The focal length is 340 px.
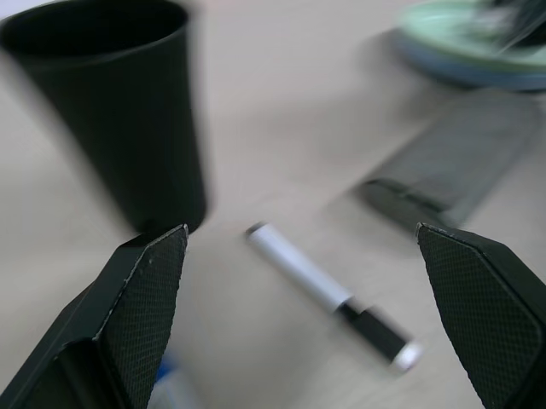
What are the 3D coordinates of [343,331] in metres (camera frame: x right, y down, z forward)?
(0.034, 0.060, 0.162)

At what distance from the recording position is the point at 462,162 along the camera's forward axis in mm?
211

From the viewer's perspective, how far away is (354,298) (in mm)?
174

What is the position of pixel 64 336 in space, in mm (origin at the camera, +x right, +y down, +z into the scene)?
(-35, 22, 56)

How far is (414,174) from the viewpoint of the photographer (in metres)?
0.20

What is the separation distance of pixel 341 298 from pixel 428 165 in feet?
0.34

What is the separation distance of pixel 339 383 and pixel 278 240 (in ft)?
0.27

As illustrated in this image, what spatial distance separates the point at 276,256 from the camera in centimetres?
19.1

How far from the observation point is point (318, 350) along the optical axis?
15.5cm

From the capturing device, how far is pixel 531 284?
64 millimetres

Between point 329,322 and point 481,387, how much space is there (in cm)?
9.7

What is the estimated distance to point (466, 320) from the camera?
0.08 m

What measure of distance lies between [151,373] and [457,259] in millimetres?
76

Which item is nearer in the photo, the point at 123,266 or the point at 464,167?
the point at 123,266

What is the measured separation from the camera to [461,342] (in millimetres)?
80

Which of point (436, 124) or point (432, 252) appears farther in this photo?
point (436, 124)

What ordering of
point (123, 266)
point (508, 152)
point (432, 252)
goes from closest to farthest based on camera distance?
point (123, 266)
point (432, 252)
point (508, 152)

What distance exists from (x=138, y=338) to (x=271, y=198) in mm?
165

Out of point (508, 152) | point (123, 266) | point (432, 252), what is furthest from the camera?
point (508, 152)

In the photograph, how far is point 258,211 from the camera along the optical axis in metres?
0.22

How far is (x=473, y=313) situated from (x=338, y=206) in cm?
14.7

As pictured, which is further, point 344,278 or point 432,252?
point 344,278

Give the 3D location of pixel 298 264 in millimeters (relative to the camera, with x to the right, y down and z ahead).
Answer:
(14, 32, 187)
